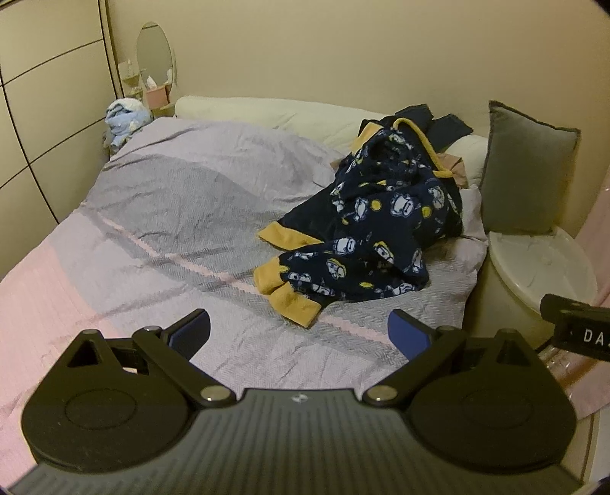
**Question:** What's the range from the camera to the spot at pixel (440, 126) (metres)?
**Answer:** 0.791 m.

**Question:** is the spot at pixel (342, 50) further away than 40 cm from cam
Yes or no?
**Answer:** Yes.

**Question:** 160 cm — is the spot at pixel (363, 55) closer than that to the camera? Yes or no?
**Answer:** Yes.

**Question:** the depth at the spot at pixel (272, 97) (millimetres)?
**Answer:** 1137 mm.

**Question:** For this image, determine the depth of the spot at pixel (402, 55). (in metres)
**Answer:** 0.779 m.

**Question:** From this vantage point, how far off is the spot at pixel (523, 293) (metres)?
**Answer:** 0.600 m.

